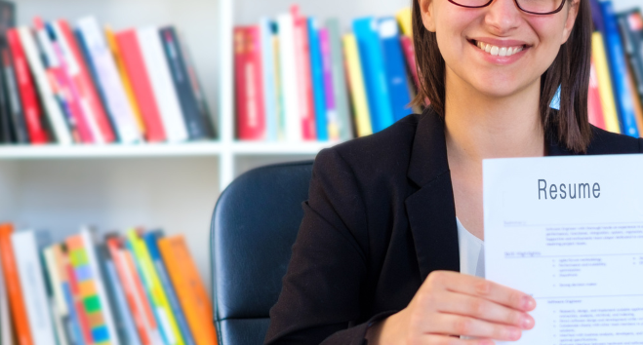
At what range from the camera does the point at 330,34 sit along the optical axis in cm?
207

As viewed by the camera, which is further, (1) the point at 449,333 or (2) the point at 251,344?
(2) the point at 251,344

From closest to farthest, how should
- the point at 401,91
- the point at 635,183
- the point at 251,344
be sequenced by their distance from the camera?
the point at 635,183, the point at 251,344, the point at 401,91

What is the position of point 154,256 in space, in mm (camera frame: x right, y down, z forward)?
(-394, 199, 2114)

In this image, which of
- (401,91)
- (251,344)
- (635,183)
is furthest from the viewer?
(401,91)

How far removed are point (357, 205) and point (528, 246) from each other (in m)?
0.40

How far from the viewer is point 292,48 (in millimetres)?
2051

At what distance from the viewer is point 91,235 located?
83.5 inches

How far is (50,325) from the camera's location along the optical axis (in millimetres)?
2082

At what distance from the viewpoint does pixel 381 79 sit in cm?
204

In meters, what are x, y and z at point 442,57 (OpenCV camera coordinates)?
(0.18, -0.17, 1.31)

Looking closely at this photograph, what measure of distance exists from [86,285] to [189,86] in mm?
522

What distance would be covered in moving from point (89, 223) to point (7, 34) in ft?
1.74

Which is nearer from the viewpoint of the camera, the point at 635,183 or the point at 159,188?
the point at 635,183

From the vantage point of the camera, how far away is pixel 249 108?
81.8 inches

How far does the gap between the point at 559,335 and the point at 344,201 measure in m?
0.43

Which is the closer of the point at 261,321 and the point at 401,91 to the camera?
the point at 261,321

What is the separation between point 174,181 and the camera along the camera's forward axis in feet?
7.64

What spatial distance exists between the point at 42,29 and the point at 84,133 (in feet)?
0.84

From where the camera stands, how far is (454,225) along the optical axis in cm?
112

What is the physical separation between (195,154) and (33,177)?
20.0 inches

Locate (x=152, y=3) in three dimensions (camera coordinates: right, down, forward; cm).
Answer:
(-43, -43, 231)

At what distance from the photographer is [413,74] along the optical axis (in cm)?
204
